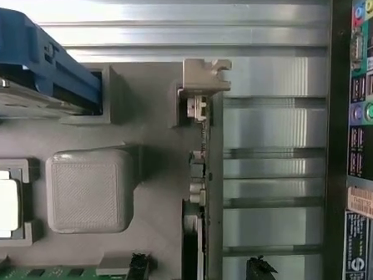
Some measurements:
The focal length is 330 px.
camera depth of the green memory stick at <43, 274>:
23.5 centimeters
camera depth of the holder tray at <156, 111>:
25.2 centimeters
camera depth of the blue caddy at <43, 57>:
12.0 centimeters
camera depth of pixel <17, 96>:
12.9 centimeters
camera depth of pixel <235, 210>:
26.1 centimeters
camera depth of pixel <149, 66>:
25.3 centimeters
